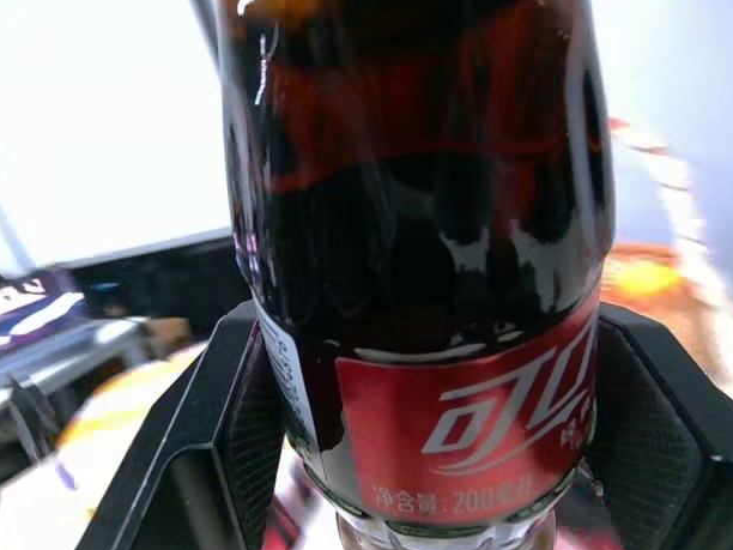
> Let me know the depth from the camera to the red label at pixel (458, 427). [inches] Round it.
2
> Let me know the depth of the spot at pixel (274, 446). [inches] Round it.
3
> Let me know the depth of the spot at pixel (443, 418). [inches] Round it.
2
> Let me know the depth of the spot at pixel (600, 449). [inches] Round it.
3
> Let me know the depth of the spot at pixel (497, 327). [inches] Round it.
2
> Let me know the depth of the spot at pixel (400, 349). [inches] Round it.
2
